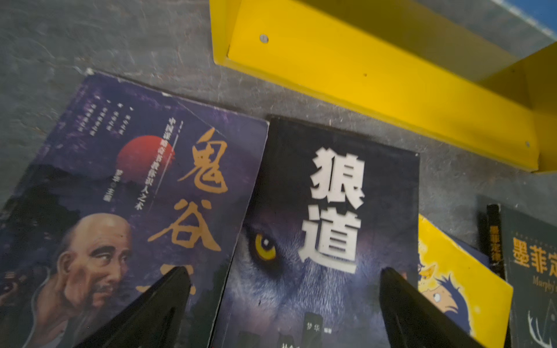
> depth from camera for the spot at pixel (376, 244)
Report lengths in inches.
6.5 in
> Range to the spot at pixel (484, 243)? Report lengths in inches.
9.9 in
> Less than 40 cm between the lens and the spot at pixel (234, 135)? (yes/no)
Yes
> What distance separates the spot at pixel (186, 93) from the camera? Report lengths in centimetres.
18.1 cm
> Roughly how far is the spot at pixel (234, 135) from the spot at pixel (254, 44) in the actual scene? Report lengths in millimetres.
106 mm
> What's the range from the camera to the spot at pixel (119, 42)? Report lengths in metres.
0.173 m
